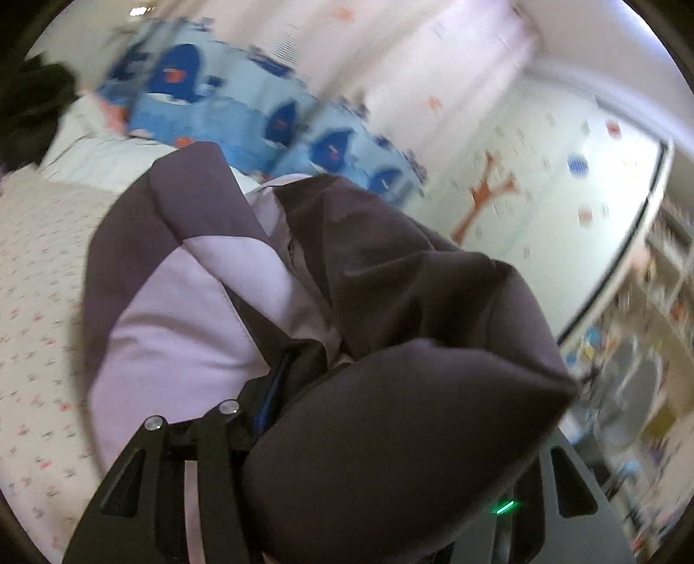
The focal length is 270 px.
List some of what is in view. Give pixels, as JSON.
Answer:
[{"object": "black garment", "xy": [31, 104]}]

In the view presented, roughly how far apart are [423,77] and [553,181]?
0.982 m

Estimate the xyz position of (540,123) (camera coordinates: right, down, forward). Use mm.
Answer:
(1301, -1122, 1170)

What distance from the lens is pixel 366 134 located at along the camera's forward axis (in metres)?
1.101

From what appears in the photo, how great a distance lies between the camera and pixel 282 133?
1.034 metres

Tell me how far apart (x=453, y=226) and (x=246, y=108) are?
4.654 feet

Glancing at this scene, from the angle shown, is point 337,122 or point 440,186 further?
point 440,186

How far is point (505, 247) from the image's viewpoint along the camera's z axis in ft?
4.570

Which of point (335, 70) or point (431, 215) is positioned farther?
point (431, 215)

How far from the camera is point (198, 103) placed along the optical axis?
727 millimetres

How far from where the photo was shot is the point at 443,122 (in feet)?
4.172

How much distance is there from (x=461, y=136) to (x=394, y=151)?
0.579 m

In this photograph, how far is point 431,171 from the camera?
153.4 centimetres

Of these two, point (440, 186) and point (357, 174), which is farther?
point (440, 186)

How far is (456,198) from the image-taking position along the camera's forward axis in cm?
164.2

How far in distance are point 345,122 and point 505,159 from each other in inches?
44.28

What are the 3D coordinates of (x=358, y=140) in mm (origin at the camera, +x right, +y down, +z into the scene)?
(54, -693, 1093)

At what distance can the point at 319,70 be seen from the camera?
2.861ft
